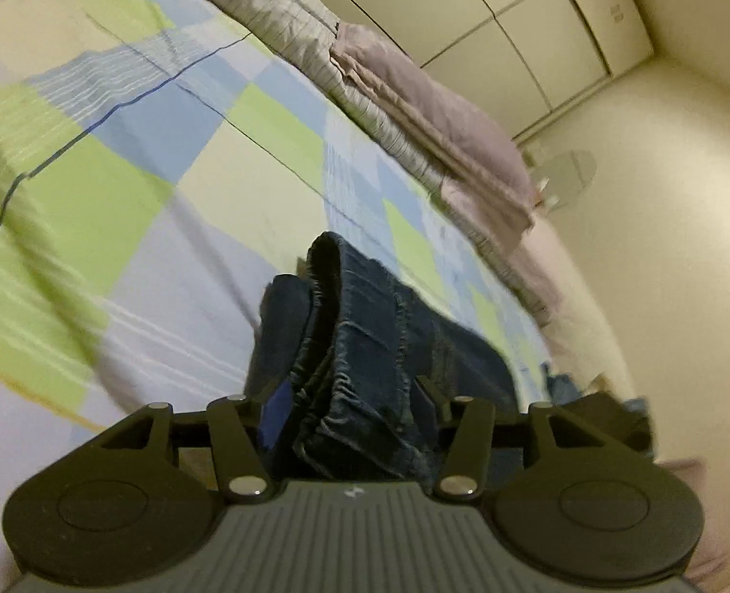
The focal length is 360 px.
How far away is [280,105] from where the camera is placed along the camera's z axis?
486mm

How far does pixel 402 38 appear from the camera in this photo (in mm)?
2065

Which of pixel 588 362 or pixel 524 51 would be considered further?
pixel 524 51

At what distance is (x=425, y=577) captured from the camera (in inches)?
1.57

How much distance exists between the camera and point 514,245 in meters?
1.142

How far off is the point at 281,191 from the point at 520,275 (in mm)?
1078

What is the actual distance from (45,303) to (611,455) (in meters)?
0.199

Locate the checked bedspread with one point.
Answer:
[119,190]

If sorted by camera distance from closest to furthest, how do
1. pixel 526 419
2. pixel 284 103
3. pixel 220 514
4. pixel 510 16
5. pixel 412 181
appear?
pixel 220 514 → pixel 526 419 → pixel 284 103 → pixel 412 181 → pixel 510 16

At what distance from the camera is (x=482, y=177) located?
0.982 metres

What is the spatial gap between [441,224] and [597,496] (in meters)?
0.870

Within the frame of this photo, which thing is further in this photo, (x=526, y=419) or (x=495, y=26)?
(x=495, y=26)

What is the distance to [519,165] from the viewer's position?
1.063m

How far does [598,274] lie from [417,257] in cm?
155.5

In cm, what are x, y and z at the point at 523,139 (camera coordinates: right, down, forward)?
(137.1, -135.1, 269.2)

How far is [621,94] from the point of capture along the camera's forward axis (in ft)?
6.957

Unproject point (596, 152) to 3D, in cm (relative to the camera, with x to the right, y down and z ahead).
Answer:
(170.4, -106.1, 209.4)

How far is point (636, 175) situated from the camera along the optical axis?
5.690ft
